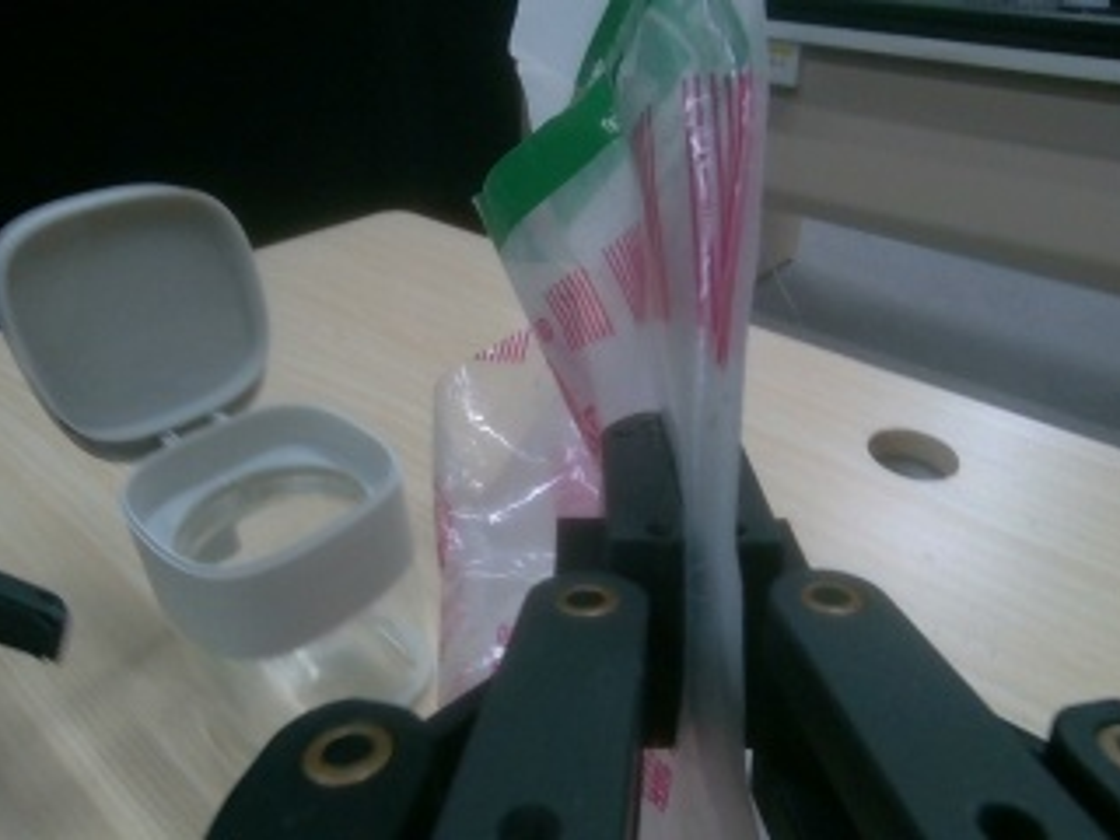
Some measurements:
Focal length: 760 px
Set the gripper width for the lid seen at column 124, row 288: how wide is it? 7.5 cm
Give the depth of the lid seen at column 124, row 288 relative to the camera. 23.4 cm
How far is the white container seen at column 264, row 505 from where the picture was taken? 25.9 cm
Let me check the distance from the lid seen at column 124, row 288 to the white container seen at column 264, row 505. 8.1 cm
